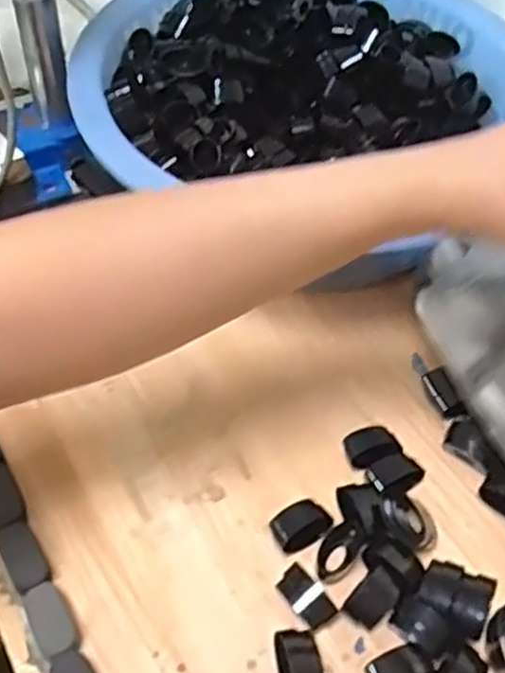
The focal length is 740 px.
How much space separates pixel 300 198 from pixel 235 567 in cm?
22.0

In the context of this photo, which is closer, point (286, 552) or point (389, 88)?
point (286, 552)

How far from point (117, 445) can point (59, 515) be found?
5.2cm

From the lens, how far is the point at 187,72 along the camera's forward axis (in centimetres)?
56.4

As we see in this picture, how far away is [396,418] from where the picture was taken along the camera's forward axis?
476 millimetres

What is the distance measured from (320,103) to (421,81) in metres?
0.08

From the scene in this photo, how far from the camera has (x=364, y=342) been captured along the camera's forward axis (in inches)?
20.47

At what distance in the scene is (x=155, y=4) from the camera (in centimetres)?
60.3

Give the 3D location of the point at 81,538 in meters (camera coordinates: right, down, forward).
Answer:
(-0.095, 0.113, 0.422)

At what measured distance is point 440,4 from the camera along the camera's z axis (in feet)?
2.07

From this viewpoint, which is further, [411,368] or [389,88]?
[389,88]

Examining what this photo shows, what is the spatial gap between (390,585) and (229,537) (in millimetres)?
94

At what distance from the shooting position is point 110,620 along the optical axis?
39.5 centimetres

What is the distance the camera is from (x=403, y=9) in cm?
65.3

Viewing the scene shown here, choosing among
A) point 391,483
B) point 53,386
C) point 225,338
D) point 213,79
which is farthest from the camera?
point 213,79

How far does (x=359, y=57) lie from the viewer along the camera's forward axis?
59.2 centimetres

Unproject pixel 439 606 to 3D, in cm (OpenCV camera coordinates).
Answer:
(9.9, 14.3, 39.7)

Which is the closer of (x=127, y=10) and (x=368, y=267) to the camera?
(x=368, y=267)

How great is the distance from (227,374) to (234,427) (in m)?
0.04

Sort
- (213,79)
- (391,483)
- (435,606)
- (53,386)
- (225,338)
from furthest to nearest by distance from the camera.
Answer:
1. (213,79)
2. (225,338)
3. (391,483)
4. (435,606)
5. (53,386)

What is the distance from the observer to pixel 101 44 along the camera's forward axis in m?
0.56

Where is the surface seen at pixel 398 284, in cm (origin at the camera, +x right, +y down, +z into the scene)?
(11.0, -3.9, 55.5)

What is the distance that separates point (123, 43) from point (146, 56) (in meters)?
0.02
